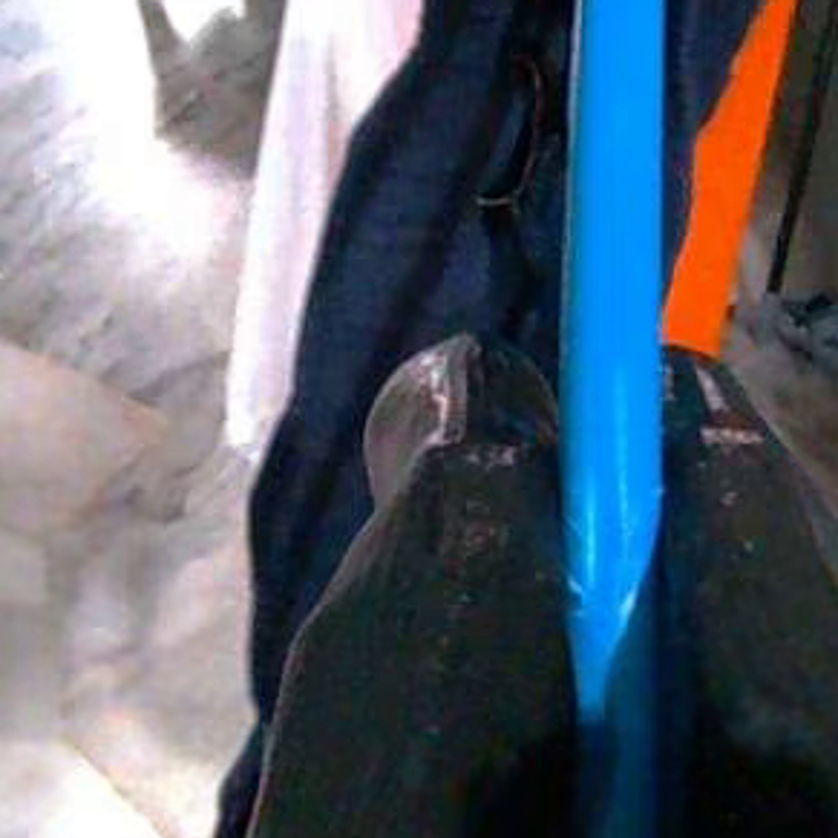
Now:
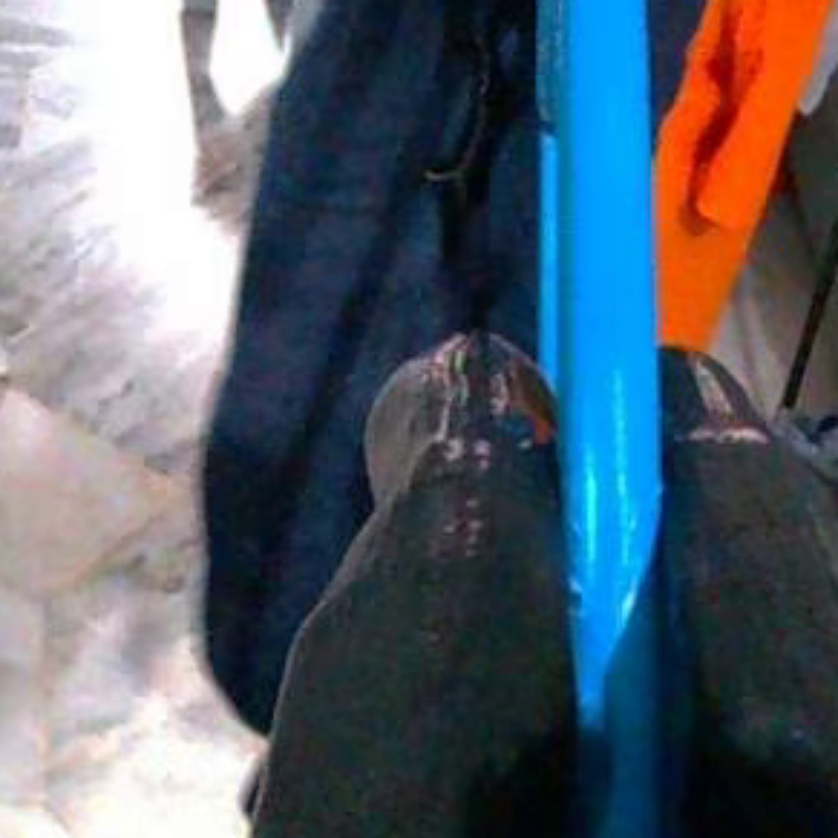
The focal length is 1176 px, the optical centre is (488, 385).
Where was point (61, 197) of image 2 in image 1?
[22, 139]
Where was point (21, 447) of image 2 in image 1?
[5, 392]
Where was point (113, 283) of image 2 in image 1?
[83, 222]
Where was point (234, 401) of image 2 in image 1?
moved
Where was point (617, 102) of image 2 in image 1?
moved
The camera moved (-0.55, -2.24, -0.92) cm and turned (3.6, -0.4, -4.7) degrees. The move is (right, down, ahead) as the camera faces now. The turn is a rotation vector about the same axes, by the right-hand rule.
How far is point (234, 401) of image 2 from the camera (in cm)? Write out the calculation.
In image 1: it moved, so can't triangulate
Estimated depth ≈ 26.3 cm
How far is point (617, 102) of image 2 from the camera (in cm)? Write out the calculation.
In image 1: it moved, so can't triangulate
Estimated depth ≈ 8.7 cm
